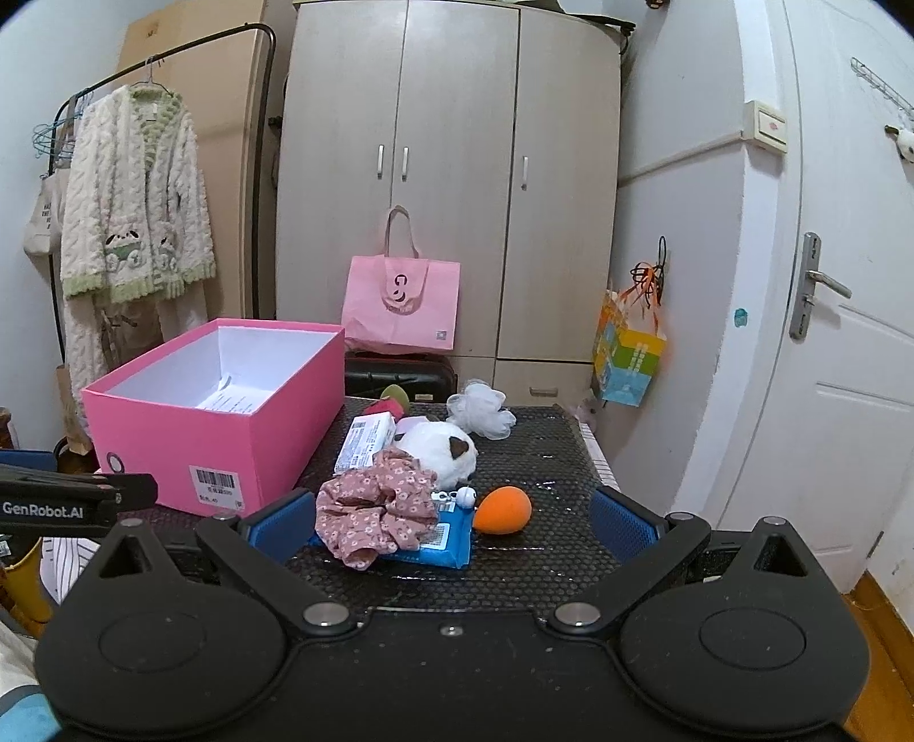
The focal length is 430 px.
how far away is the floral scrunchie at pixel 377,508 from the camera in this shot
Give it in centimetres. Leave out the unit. 32.4
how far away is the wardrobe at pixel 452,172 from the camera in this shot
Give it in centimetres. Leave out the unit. 112.3
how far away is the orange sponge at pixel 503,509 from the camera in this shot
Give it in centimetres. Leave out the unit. 35.1
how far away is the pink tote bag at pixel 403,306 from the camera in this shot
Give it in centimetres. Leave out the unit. 114.5
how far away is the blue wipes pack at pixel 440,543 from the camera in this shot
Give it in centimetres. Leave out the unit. 32.5
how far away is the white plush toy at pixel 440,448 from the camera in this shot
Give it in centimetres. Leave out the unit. 37.4
